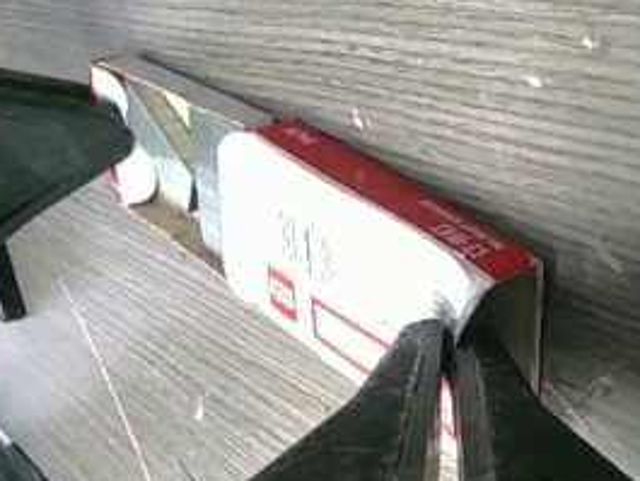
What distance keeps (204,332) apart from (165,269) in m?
0.021

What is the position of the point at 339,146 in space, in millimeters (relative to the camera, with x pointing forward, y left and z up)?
(173, -4, 17)

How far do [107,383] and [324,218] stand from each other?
0.193 m

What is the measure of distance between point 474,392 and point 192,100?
0.112 meters

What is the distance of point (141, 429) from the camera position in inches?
12.71

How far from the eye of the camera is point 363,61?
6.37 inches

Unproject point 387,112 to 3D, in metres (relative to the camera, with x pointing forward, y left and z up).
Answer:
(0.161, -0.012, 0.022)

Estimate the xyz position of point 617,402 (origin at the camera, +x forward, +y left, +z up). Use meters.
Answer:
(0.134, -0.043, -0.024)

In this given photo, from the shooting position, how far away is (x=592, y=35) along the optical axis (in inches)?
4.69

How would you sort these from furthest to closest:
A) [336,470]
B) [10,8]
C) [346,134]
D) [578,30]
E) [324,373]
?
1. [10,8]
2. [324,373]
3. [346,134]
4. [578,30]
5. [336,470]

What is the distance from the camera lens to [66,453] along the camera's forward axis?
41.7 centimetres

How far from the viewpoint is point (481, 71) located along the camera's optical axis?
13.9 cm

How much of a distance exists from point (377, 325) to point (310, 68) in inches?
1.95

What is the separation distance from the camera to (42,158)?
0.236 m

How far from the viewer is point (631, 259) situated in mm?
124

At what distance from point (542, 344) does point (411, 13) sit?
0.182 ft

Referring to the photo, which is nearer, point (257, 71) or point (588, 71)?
point (588, 71)

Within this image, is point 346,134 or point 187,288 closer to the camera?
point 346,134

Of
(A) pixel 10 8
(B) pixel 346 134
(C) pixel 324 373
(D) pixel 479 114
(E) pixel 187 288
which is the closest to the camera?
(D) pixel 479 114

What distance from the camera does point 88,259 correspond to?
31.6 centimetres

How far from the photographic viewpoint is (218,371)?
25.5 centimetres

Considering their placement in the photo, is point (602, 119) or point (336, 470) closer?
point (336, 470)

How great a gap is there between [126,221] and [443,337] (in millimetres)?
158
